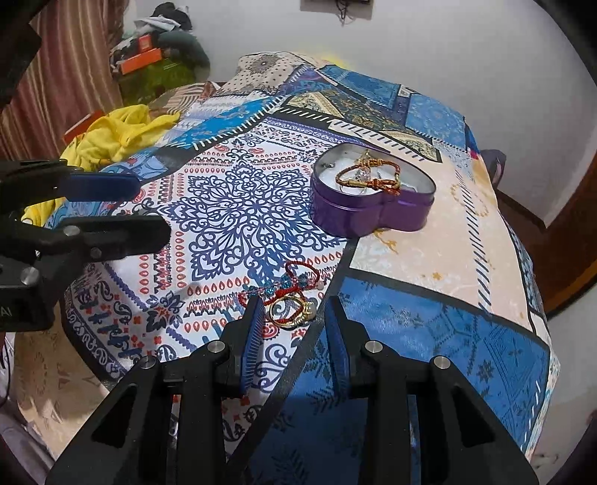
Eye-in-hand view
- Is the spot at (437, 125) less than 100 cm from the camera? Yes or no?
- yes
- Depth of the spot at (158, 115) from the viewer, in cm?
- 76 cm
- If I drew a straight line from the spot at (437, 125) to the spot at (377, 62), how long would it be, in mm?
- 836 mm
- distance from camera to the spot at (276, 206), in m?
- 0.18 m
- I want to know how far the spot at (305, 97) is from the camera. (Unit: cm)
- 30 cm
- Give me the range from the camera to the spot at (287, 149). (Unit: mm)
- 242 mm
